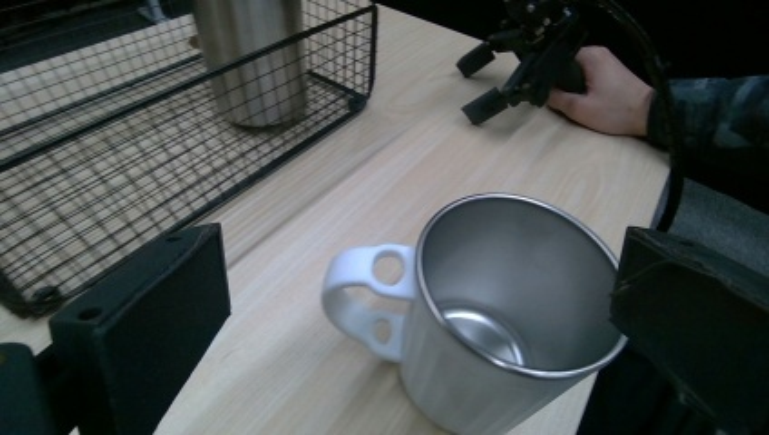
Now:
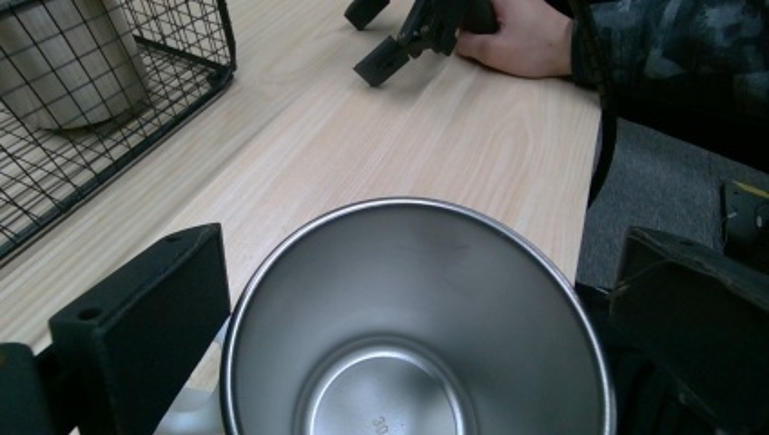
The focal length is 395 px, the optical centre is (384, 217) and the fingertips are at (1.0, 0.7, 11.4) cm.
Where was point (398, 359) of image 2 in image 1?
[477, 321]
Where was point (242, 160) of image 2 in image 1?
[370, 166]
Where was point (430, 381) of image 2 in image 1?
[500, 339]
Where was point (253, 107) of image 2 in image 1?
[379, 128]
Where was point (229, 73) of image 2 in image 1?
[364, 100]
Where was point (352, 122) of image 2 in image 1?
[456, 149]
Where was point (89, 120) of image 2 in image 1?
[271, 122]
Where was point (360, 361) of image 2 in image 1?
[451, 317]
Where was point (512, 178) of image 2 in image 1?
[582, 211]
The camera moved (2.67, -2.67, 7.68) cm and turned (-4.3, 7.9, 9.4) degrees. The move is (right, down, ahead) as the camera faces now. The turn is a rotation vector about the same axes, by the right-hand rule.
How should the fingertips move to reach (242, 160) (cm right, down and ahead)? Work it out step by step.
Match in image 1: (370, 166)
Lens distortion: small
Corrected for the turn = (370, 166) rotated by (4.3, -7.9, -9.4) degrees = (304, 142)
Parallax in x = 304 - 242 = 62 px
Pixels from centre = 304 - 384 = -80 px
Depth = (focal length * move right - pixels from centre * move ahead) / parallax = (395 * 2.67 - (-80) * 7.68) / 62 = (1054.65 - (-614.4)) / 62 = 1669.05 / 62 = 26.9 cm
Right of the camera = (x - centre x) * depth / focal length = (242 - 384) * 26.9 / 395 = -9.7 cm
Down from the camera = (y - centre y) * depth / focal length = (160 - 217) * 26.9 / 395 = -3.9 cm
From the fingertips = (right, down, depth) - fingertips = (-9.7, -3.9, 26.9) - (1.0, 0.7, 11.4) = (-10.7, -4.6, 15.5) cm
Between the fingers? no
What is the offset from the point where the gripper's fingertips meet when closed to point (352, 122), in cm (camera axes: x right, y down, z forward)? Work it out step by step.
Match in image 1: (456, 149)
Lens distortion: small
Corrected for the turn = (456, 149) rotated by (4.3, -7.9, -9.4) degrees = (387, 113)
Parallax in x = 387 - 352 = 35 px
Pixels from centre = 387 - 384 = 3 px
Depth = (focal length * move right - pixels from centre * move ahead) / parallax = (395 * 2.67 - 3 * 7.68) / 35 = (1054.65 - 23.04) / 35 = 1031.61 / 35 = 29.5 cm
Right of the camera = (x - centre x) * depth / focal length = (352 - 384) * 29.5 / 395 = -2.4 cm
Down from the camera = (y - centre y) * depth / focal length = (122 - 217) * 29.5 / 395 = -7.1 cm
From the fingertips = (right, down, depth) - fingertips = (-2.4, -7.1, 29.5) - (1.0, 0.7, 11.4) = (-3.4, -7.8, 18.1) cm
Between the fingers? no
